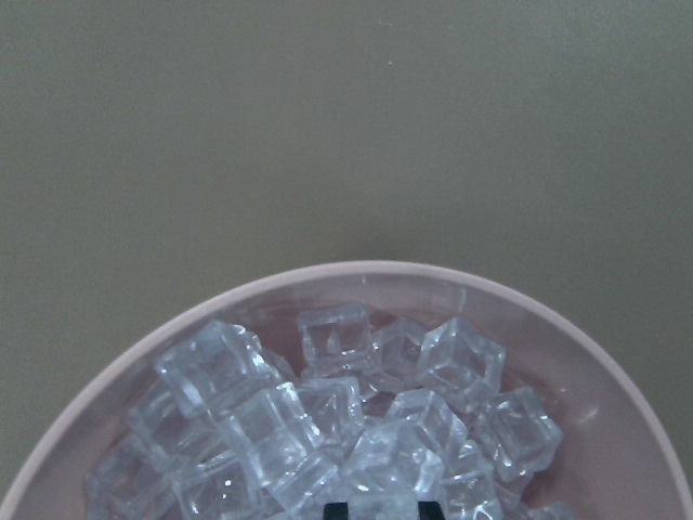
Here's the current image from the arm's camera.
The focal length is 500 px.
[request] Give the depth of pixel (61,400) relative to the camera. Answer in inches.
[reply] Around 8.3 inches.
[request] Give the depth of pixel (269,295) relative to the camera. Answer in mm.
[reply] About 167 millimeters from the camera.
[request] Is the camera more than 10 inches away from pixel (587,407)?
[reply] No.
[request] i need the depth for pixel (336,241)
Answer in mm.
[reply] About 234 millimeters.
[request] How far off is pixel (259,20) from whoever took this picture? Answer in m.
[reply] Its depth is about 0.231 meters.
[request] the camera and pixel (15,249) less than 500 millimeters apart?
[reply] Yes.
